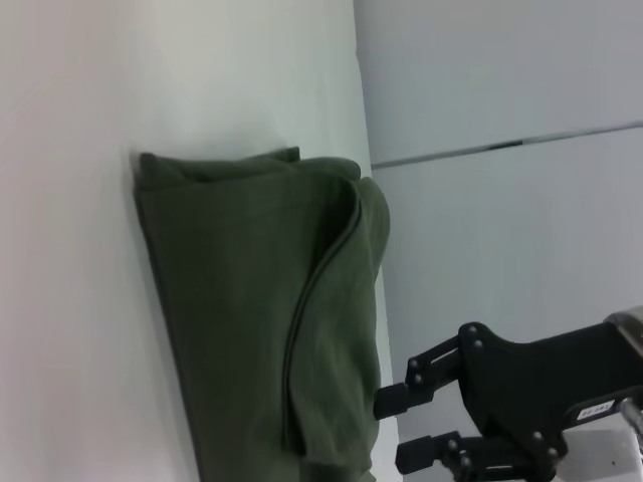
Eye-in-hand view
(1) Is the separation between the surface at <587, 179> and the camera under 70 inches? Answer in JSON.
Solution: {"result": true}
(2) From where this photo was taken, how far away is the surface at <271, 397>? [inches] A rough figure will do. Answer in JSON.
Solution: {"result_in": 11}
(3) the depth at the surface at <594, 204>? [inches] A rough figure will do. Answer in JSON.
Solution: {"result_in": 30}
